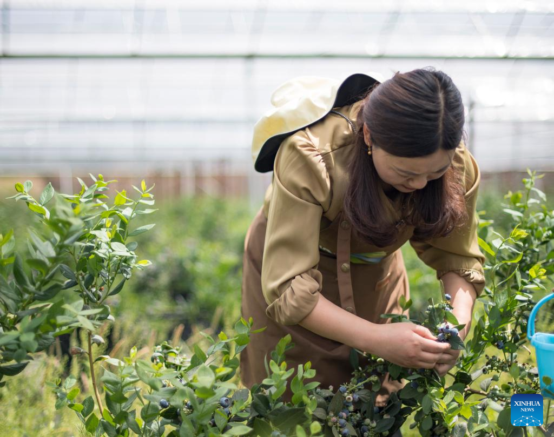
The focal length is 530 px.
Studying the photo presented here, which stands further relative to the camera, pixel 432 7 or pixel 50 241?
pixel 432 7

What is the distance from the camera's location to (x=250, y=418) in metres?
1.02

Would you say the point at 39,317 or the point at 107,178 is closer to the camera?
the point at 39,317

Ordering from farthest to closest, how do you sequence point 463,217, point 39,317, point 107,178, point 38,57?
point 107,178, point 38,57, point 463,217, point 39,317

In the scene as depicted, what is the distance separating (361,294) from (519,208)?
57 cm

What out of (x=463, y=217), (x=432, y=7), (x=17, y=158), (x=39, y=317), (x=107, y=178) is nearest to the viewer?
(x=39, y=317)

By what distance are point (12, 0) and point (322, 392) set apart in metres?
7.50

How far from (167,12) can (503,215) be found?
5685 millimetres

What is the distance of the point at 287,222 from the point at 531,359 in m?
0.94

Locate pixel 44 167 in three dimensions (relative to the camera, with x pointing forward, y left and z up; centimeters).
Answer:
(1170, 515, 114)

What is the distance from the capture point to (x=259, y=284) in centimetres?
149

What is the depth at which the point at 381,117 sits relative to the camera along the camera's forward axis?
3.49ft

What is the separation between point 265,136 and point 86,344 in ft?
5.52

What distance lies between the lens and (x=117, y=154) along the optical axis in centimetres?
1187

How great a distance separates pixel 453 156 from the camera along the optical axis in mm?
1214

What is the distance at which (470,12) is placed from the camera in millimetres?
7348

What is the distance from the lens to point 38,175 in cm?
1344

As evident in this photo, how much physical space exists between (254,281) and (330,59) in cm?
658

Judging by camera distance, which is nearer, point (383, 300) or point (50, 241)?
point (50, 241)

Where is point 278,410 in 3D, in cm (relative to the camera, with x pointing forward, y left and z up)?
(101, 0, -37)

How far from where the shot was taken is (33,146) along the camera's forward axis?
11.0 m

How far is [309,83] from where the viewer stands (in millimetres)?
1459

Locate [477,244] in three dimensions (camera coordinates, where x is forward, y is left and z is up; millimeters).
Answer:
(1381, -523, -69)
